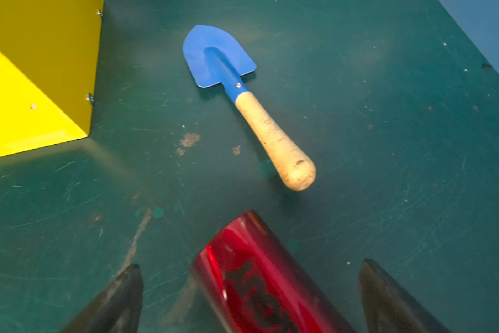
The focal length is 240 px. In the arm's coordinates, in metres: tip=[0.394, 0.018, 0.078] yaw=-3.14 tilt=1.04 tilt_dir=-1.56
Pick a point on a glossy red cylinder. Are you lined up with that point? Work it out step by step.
Glossy red cylinder: at (264, 293)
Where the gripper would land if lowered straight down: (244, 278)
Error right in the image: about 0.009 m
Error up in the image: about -0.006 m
Image right, in the arm's axes = (cos(yaw), sin(yaw)) = (cos(-3.14), sin(-3.14)) = (-1.000, -0.002)
Image up, in the arm's axes = (-sin(yaw), cos(yaw)) = (0.002, -1.000)
Move = error right * image right + error up * image up = 0.009 * (-1.000, -0.002) + (-0.006) * (0.002, -1.000) = (-0.009, 0.006) m
Target = tip + move = (0.394, 0.018) + (-0.009, 0.006) = (0.385, 0.024) m
Distance to move = sqrt((-0.009)^2 + 0.006^2) = 0.011 m
Lined up (within 0.02 m)? 0.011 < 0.02, so yes
